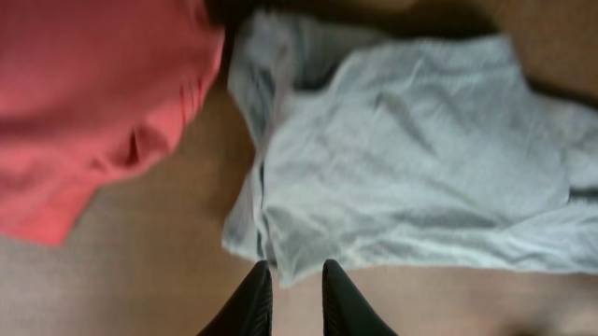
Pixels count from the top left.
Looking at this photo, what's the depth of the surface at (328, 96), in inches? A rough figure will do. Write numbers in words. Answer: six inches
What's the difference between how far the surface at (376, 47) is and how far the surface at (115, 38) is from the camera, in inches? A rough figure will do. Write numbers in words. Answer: three inches
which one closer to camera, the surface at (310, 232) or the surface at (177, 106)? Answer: the surface at (177, 106)
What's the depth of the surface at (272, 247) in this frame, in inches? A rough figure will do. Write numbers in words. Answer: eight inches
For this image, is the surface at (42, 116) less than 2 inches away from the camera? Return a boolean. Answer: false
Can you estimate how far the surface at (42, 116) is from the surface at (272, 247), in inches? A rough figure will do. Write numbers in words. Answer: six inches
